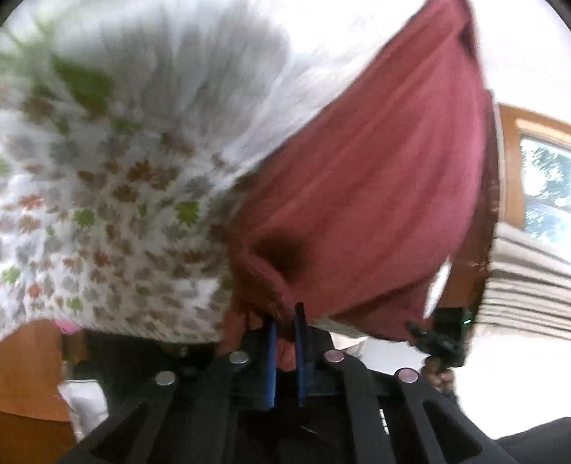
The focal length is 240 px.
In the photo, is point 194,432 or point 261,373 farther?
point 261,373

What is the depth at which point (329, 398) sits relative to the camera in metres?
0.059

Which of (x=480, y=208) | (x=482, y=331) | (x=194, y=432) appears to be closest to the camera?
(x=194, y=432)

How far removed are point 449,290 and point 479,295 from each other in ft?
0.609

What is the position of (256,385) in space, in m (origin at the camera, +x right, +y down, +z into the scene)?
(-0.009, 0.048, 0.063)

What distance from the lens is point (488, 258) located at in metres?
0.900

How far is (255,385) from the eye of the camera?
0.208ft

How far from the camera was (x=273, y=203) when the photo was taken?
104 millimetres

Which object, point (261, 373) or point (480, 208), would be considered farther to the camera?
point (480, 208)

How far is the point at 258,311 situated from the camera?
0.363 feet

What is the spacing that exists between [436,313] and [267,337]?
0.478 m

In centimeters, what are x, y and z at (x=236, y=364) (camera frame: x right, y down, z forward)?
(-1.6, 4.3, 6.9)

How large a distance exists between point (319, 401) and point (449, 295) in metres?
1.251

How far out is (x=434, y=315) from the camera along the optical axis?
41.6cm

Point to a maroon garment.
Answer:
(382, 201)

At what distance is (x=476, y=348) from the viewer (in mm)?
817

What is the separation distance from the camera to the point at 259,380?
0.216ft

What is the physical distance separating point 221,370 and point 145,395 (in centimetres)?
2.6
